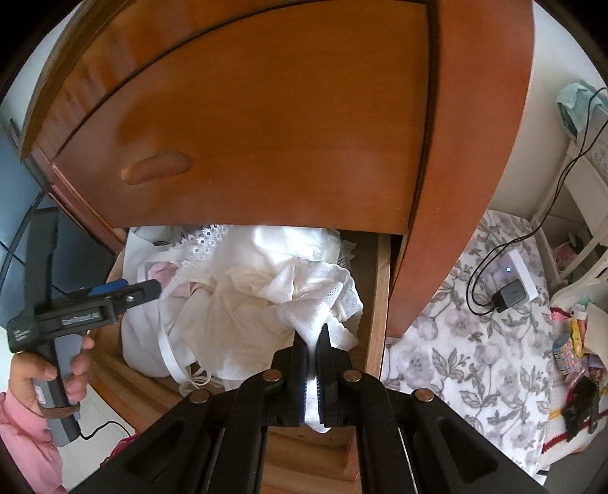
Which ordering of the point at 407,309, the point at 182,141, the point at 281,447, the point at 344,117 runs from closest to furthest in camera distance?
the point at 344,117
the point at 182,141
the point at 281,447
the point at 407,309

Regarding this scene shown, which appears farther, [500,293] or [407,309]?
[500,293]

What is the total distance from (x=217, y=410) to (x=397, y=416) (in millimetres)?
59

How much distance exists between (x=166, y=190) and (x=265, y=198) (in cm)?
8.9

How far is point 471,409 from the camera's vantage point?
266 millimetres

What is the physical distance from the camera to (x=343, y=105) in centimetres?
8.3

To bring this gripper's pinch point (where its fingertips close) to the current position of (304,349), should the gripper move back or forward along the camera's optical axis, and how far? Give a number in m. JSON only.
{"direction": "back", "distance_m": 0.035}

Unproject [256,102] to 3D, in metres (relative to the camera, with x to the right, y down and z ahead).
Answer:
(-0.024, -0.077, 0.087)

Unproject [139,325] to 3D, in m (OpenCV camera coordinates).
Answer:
(-0.208, 0.073, 0.227)

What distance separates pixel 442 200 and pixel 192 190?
0.17 m

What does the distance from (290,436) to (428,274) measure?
0.643 ft

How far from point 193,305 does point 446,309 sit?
0.40 meters

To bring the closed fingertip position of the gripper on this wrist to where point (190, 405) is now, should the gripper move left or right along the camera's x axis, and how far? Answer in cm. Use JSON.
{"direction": "left", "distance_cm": 3.8}

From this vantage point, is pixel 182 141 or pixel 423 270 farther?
pixel 423 270

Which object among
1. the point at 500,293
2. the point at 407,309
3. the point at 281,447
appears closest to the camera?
the point at 281,447

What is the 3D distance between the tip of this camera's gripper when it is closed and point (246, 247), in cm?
9.4

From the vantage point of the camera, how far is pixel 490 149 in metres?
0.07

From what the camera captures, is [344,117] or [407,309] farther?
[407,309]

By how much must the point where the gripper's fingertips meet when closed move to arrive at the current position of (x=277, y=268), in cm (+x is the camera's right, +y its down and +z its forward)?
(-2.5, -3.4, 5.5)

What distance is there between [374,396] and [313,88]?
0.389 feet

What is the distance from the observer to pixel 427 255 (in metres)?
0.16

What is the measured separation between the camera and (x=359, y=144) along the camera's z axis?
99 millimetres

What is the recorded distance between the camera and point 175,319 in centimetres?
19.1

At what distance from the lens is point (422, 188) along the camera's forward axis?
0.11 metres

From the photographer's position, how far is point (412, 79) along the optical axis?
6.3cm

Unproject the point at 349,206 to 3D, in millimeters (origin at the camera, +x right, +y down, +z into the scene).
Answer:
(26, -36, 139)

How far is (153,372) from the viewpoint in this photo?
8.72 inches
